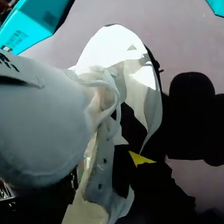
Query: So how much further back is the spot at 73,36 than the spot at 184,58, then? (Unit: millimeters)
Result: 90
Query: closest to cam between the spot at 180,16 and the spot at 150,103?
Result: spot at 150,103
Query: Which is farther away in this picture, the spot at 148,41 or the spot at 206,76?
Result: spot at 148,41
Query: In the actual world, the spot at 180,16 is how far from the spot at 73,36? (Unit: millimeters)
Result: 233
Query: Has the spot at 158,74 got more than 300 millimetres of space between it and the camera? (Y/N)
Result: N
Query: If you stretched a string from the spot at 150,103 straight to the spot at 184,58, how long would it be? (Unit: millimeters)
Result: 102
